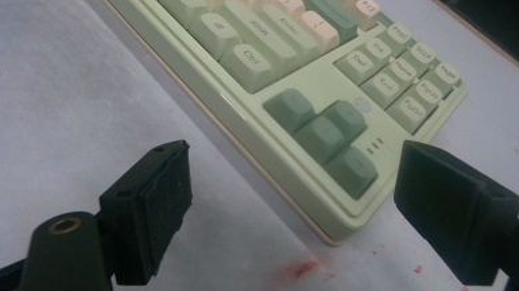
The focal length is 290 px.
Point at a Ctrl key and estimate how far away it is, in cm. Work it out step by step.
Position in the image: (244, 62)
Edges: (231, 50), (267, 85)
Size in the image = √((267 - 231)² + (85 - 50)²) = 50 px
True size ≈ 2.3 cm
Depth = focal length × true size / size in the image = 290 × 2.3 / 50 = 13.3 cm
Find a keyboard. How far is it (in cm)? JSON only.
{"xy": [320, 84], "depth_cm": 15.0}
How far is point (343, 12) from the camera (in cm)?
17.7
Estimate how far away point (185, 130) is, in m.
0.136
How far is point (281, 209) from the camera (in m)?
0.131
